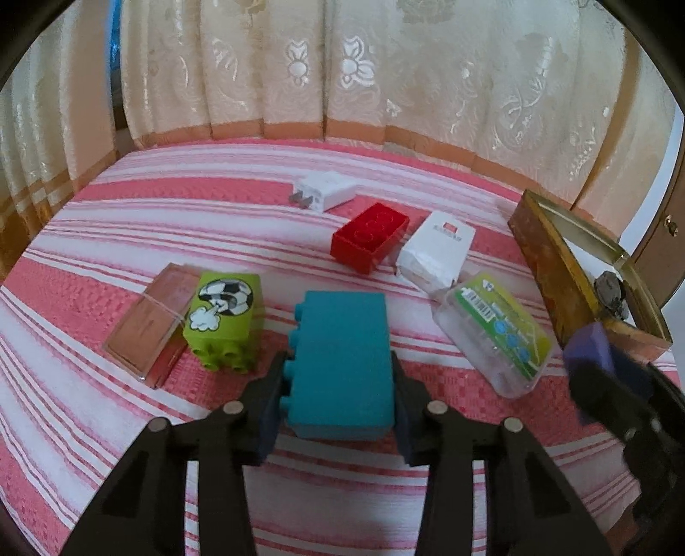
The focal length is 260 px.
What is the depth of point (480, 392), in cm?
12.7
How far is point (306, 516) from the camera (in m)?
0.081
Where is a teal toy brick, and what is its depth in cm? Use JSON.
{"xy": [338, 373], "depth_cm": 9.5}
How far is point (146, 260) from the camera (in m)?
0.165
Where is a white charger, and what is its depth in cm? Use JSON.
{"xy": [320, 192], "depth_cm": 20.4}
